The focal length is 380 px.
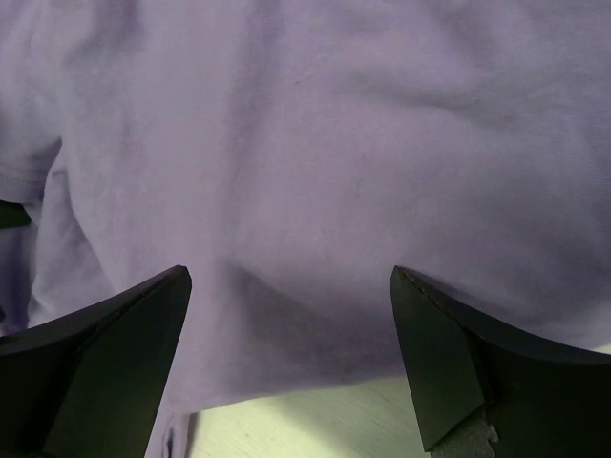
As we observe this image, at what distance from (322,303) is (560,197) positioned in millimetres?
94

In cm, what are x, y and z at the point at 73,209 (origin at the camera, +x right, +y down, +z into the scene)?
(-13.2, -1.4, 21.1)

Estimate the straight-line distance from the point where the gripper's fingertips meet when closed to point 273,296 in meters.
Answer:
0.024

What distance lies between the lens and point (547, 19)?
116 mm

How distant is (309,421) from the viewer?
0.175 metres

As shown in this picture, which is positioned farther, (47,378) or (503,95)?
(503,95)

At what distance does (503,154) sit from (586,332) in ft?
0.211

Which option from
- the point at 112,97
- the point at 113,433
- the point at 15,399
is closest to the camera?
the point at 15,399

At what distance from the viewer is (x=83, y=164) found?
7.98 inches

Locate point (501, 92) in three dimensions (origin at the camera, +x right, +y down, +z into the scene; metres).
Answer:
(0.066, -0.048, 0.124)

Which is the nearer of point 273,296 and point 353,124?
point 353,124

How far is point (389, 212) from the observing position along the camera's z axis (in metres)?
0.142

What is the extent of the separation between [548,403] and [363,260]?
0.095 metres

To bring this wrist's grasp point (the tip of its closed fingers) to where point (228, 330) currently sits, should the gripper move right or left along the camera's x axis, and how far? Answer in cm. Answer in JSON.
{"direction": "left", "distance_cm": 3.1}

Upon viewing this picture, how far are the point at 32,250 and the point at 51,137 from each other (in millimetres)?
87

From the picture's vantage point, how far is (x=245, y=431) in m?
0.194

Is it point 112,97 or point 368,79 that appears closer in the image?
point 368,79

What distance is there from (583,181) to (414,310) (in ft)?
0.219

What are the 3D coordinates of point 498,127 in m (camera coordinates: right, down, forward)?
(0.065, -0.036, 0.126)

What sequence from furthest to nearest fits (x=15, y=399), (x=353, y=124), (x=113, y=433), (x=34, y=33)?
(x=34, y=33), (x=353, y=124), (x=113, y=433), (x=15, y=399)

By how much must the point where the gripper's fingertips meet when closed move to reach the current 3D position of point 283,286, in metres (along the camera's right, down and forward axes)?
(-0.004, 0.006, 0.016)

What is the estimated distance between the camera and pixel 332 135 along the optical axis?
0.149 m

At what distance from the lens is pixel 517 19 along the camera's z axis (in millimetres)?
120

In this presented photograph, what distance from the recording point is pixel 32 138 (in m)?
0.225

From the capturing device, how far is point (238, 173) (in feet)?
0.559

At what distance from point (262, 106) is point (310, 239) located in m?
0.062

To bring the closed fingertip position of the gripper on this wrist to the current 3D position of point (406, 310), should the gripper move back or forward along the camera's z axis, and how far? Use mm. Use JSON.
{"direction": "back", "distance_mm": 20}
